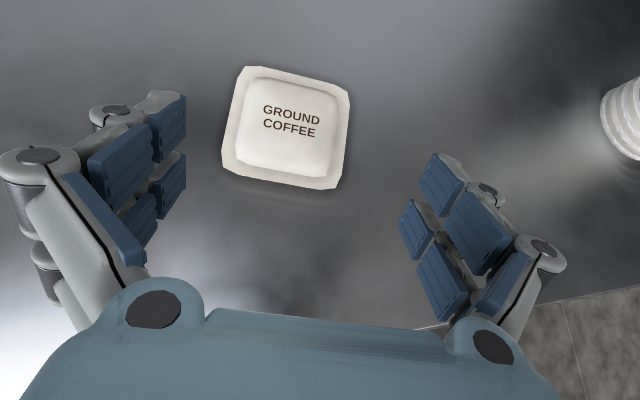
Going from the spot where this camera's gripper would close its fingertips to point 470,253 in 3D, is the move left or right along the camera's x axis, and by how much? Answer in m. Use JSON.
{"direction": "right", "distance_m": 0.061}

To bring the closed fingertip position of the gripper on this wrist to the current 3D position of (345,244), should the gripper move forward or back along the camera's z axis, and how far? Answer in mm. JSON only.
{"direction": "forward", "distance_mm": 91}

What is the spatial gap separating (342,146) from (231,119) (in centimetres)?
8.9

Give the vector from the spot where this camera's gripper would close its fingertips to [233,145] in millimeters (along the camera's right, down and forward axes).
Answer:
(-59, -28, 79)

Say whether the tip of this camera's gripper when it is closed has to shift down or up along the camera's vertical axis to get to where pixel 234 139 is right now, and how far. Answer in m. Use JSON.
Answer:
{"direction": "up", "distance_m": 0.032}

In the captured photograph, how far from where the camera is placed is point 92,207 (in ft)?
0.210

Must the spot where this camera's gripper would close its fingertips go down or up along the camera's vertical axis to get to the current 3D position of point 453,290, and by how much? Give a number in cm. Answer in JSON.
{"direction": "down", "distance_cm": 4.8}

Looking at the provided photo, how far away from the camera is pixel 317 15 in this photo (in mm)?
279

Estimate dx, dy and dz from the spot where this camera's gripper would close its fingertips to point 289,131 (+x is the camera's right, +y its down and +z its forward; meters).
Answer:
(-0.017, -0.039, 0.082)

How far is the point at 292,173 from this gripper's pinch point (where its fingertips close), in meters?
0.086

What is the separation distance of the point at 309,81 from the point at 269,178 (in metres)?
0.091

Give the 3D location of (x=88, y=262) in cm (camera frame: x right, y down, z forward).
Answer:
(-4.4, 1.2, 5.7)

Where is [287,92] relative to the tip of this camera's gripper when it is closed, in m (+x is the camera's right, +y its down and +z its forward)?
(-0.019, -0.071, 0.088)

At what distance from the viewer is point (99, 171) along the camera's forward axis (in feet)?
0.257

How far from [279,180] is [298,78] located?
90 millimetres

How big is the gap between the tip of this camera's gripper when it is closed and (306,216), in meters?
0.093

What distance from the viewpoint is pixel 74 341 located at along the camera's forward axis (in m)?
0.041

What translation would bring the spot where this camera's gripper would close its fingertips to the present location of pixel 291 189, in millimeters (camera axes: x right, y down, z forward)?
(-16, 5, 91)

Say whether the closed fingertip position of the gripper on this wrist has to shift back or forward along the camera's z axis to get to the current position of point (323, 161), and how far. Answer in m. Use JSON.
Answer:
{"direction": "forward", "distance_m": 0.084}

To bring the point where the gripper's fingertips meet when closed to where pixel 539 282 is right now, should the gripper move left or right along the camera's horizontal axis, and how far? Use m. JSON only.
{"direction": "right", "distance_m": 0.072}
